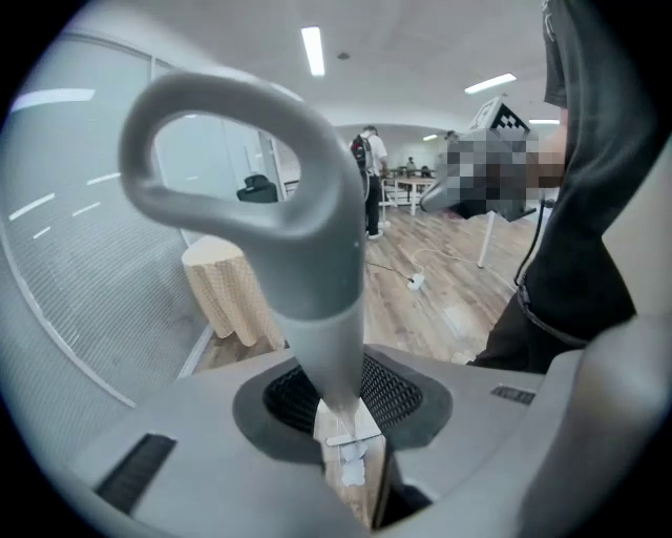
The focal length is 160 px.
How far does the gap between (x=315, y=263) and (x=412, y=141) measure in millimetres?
5729

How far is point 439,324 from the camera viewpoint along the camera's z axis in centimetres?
98.6

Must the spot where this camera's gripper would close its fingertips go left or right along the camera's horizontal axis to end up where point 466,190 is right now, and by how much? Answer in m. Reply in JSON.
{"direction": "right", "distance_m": 0.158}

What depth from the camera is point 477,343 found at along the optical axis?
785 millimetres

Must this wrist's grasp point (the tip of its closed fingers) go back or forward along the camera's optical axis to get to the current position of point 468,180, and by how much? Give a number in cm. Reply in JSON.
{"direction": "forward", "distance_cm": 4.4}

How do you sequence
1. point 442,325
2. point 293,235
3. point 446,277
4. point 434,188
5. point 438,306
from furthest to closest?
point 446,277
point 438,306
point 442,325
point 434,188
point 293,235

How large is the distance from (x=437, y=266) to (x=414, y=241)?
680mm

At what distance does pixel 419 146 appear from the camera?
382.7cm

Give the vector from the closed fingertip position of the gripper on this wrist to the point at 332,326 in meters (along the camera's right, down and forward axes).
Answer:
(-0.011, -0.030, -0.049)

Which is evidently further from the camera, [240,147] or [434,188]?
[240,147]

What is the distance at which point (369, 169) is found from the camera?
1861 millimetres

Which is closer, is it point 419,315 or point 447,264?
point 419,315

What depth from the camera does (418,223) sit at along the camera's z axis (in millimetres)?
2781

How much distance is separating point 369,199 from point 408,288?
4.504 ft

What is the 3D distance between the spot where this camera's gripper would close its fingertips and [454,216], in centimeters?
25.1

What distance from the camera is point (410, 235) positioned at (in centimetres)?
233.6

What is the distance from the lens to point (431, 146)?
3746mm

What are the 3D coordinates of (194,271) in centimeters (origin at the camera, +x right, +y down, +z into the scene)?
(-63.2, 2.3, 55.5)

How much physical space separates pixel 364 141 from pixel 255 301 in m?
2.134

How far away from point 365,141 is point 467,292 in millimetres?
2051

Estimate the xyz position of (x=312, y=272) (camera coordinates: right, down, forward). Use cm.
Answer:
(-0.9, 0.2, 5.4)

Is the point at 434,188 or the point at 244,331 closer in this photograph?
the point at 434,188

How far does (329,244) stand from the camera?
53mm

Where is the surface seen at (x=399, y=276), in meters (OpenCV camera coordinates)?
(0.603, 0.104, 1.512)

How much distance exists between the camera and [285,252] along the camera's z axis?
52 mm

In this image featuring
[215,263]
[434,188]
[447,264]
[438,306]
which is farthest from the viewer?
[447,264]

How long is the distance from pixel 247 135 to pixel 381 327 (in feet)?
10.473
